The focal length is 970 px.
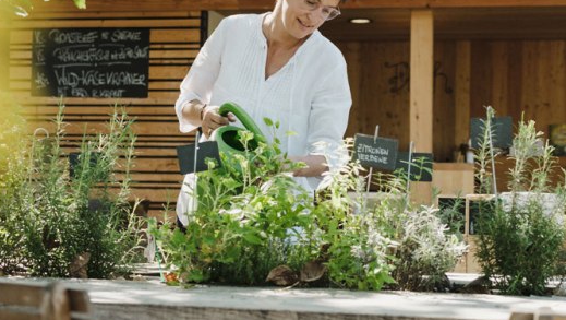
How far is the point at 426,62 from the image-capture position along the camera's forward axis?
772cm

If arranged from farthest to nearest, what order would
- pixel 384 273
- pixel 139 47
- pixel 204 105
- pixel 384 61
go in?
1. pixel 384 61
2. pixel 139 47
3. pixel 204 105
4. pixel 384 273

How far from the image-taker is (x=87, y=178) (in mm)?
2454

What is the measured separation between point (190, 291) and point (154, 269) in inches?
27.4

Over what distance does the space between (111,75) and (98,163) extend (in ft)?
19.2

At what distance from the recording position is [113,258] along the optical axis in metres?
2.39

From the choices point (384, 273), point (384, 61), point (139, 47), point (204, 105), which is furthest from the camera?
point (384, 61)

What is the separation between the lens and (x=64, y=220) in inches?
92.4

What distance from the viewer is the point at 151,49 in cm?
810

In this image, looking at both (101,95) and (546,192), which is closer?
(546,192)

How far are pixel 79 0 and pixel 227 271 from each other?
3.85 ft

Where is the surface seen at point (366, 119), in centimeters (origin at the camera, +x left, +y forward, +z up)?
(-91, 1056, 44)

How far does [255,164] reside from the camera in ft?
7.81

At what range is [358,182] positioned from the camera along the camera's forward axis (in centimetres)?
225

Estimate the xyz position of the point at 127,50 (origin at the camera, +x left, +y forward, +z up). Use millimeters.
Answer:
(1307, 8137, 914)

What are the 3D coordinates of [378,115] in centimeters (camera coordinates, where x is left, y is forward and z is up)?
(-104, 1055, 48)

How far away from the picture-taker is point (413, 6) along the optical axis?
7.69 meters

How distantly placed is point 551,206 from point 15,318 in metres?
1.32

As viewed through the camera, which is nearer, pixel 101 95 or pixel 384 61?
pixel 101 95

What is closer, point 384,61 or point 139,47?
point 139,47

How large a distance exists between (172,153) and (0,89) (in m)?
7.65

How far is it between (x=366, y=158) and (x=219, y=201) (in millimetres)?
805

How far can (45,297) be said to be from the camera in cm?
136
